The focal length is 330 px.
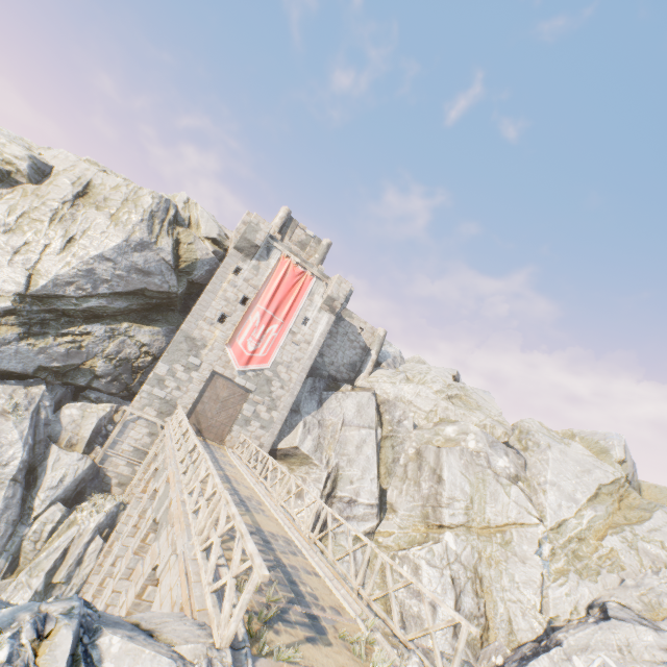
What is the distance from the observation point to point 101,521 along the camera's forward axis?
16547mm

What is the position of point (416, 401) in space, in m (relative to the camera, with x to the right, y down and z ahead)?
(7.08, 5.84, 28.52)

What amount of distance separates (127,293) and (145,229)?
415 centimetres

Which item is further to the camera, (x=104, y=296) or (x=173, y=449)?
(x=104, y=296)

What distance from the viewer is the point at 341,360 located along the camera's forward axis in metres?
29.6

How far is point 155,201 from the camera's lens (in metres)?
22.0

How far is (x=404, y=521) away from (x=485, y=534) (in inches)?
188

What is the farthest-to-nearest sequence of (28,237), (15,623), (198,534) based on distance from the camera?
(28,237) > (198,534) > (15,623)

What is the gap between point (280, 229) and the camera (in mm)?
29781

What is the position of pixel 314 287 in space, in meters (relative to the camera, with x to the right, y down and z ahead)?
(-1.47, -3.55, 25.50)

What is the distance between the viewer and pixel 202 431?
21.3m

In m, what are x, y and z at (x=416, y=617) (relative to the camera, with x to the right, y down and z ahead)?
(4.34, 14.88, 17.47)

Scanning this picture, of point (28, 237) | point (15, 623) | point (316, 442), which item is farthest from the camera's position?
point (316, 442)

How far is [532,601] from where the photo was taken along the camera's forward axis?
16.9m

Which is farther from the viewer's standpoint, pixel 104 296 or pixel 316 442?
pixel 316 442

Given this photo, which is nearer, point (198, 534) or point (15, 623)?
point (15, 623)

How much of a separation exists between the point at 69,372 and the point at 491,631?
26.3 m

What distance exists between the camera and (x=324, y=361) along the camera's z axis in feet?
94.4

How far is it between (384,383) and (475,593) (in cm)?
1535

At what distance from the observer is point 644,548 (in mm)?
18438

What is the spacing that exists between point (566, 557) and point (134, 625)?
882 inches

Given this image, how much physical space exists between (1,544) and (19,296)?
446 inches

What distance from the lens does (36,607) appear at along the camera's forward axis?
3389 millimetres
